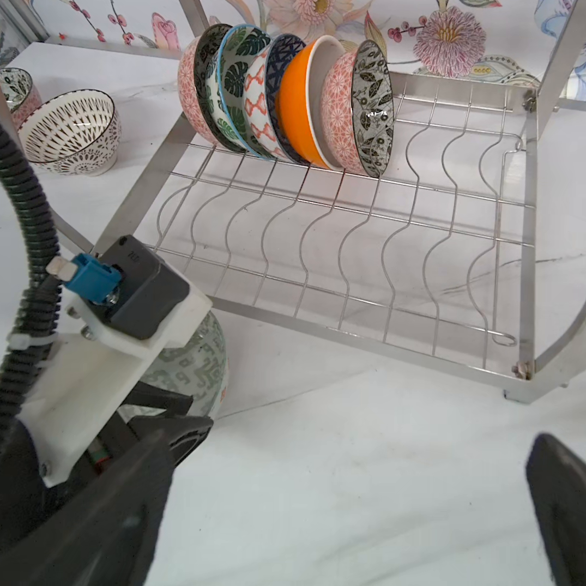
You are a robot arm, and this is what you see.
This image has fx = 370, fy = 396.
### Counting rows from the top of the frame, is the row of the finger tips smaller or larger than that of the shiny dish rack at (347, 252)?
larger

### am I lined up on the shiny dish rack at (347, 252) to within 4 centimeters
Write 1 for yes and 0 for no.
0

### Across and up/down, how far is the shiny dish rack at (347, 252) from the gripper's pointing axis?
right 0.5 centimeters, down 8.7 centimeters

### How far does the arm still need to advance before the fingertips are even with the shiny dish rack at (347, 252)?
27.0 centimeters

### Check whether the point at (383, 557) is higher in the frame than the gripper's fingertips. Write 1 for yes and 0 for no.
0

